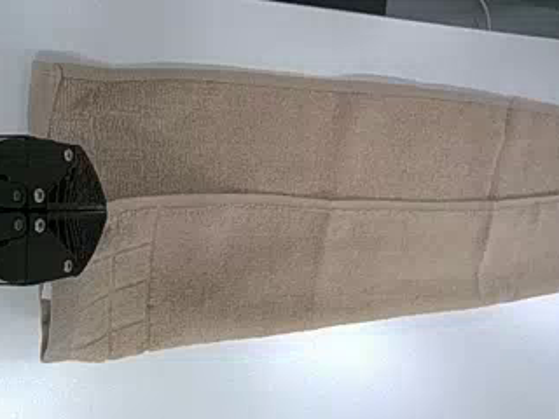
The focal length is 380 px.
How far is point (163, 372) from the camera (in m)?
0.31
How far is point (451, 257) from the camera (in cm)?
38.3
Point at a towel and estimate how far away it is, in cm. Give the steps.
Pixel: (250, 262)
Opposite edges: (313, 79), (313, 327)
Size in the image = 327 - 79 = 248 px
True size ≈ 21.5 cm
Depth = focal length × true size / size in the image = 380 × 21.5 / 248 = 32.9 cm
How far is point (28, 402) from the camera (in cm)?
27.7
